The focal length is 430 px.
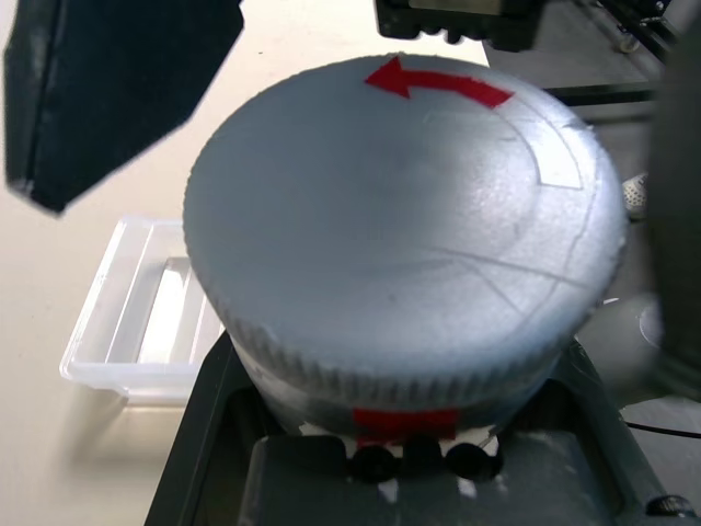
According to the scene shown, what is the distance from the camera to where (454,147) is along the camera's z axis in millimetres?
67

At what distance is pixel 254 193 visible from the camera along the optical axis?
0.208 ft

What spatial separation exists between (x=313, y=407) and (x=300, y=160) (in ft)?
0.12

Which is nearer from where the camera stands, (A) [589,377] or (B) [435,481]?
(B) [435,481]

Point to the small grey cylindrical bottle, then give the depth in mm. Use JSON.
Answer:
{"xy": [399, 229], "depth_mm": 59}

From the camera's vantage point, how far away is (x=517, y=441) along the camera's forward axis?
63 millimetres

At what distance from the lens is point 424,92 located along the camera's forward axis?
0.07m

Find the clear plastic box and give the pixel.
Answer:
(141,317)

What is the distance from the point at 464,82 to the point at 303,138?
0.098 feet

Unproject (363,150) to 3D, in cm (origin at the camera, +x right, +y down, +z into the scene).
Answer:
(0.2, -1.8, 6.7)

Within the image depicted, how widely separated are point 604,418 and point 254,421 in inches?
2.40

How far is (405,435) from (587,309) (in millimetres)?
31

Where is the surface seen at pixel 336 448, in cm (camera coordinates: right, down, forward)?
(-0.2, 2.7, 6.3)

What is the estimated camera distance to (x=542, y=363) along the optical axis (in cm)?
5.6

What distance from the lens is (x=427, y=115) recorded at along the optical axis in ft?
0.23

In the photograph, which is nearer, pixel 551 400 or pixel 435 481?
pixel 435 481

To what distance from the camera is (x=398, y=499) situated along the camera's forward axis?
2.12 inches

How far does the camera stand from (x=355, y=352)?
0.05 m
